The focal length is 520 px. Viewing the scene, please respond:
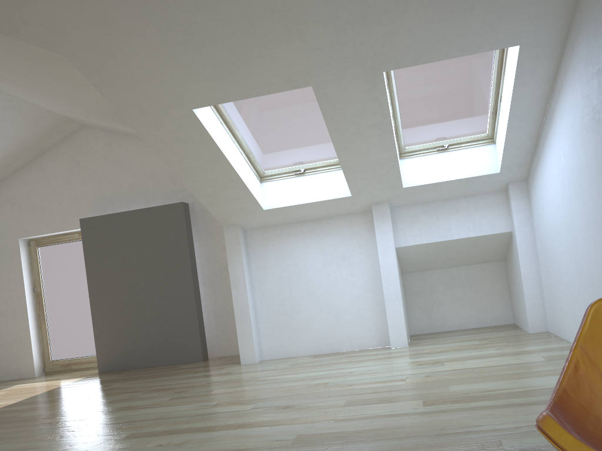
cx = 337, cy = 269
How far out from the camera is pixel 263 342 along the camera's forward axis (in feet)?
21.4

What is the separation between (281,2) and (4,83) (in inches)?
155

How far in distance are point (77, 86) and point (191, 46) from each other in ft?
5.71

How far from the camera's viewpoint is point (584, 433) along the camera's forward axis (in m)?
1.46

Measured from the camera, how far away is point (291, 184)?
19.9ft

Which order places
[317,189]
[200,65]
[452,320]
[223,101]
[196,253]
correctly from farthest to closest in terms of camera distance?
1. [196,253]
2. [452,320]
3. [317,189]
4. [223,101]
5. [200,65]

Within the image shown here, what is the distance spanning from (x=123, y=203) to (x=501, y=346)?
18.8 feet

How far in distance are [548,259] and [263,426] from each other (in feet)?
11.5

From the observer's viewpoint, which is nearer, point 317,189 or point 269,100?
point 269,100

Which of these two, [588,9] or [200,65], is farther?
[200,65]

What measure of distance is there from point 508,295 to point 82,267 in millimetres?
6352

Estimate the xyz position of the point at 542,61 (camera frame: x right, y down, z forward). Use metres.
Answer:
(1.64, -1.66, 4.17)

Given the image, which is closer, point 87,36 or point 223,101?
point 87,36

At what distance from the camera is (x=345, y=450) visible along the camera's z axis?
273 cm

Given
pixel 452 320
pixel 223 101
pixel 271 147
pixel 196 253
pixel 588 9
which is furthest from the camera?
pixel 196 253

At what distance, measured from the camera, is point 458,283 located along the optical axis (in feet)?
22.8

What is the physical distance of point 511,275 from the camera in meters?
6.53

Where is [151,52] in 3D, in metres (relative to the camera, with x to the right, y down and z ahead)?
(-1.36, -1.59, 3.83)

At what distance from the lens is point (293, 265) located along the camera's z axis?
6465mm

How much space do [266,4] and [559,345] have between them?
3.84 metres

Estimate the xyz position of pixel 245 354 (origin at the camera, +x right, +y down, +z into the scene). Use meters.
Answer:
(-1.12, 1.05, 6.40)

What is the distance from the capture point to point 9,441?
3.94 m

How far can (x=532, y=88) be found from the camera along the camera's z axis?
4.46 meters
